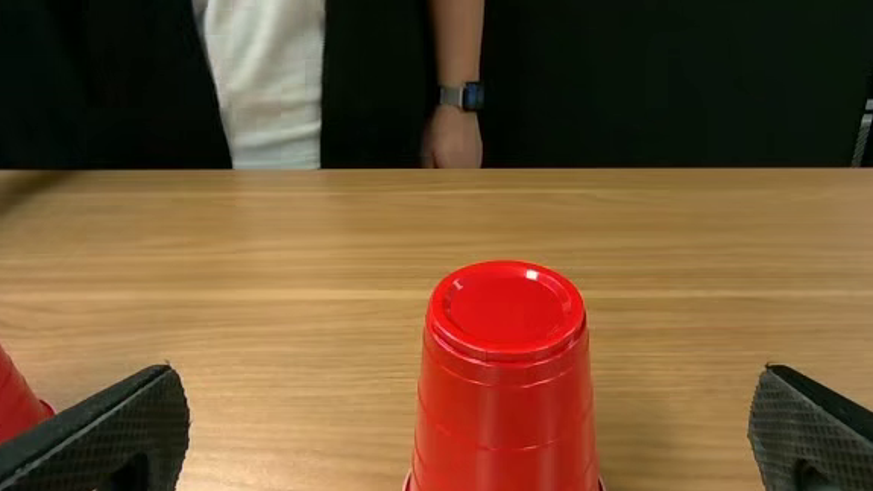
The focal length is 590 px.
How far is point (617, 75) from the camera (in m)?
0.84
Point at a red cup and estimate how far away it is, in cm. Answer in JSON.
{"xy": [503, 465], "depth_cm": 21.7}
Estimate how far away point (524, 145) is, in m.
0.87
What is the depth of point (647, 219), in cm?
52.8
